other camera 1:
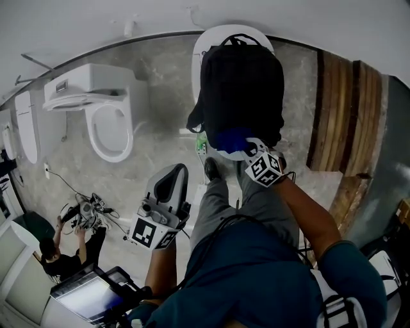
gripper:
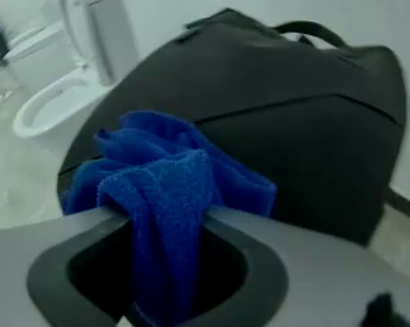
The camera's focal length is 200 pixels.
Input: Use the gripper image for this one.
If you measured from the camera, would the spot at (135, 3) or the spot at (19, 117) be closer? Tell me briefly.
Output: The spot at (19, 117).
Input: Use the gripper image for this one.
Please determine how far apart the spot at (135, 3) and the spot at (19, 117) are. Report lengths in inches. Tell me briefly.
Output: Approximately 33.6 inches.
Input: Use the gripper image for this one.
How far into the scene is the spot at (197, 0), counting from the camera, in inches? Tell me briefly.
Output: 25.1 inches.
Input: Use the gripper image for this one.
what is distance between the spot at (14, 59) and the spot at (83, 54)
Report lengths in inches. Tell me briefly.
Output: roughly 33.3 inches
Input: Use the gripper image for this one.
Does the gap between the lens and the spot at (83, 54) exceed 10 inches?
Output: Yes.
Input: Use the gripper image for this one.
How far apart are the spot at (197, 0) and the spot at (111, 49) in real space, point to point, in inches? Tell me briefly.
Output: Roughly 16.0 inches in a straight line.
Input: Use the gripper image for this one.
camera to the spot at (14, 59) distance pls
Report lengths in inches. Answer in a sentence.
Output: Its depth is about 34.8 inches.
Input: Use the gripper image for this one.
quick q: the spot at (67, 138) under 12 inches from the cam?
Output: No.
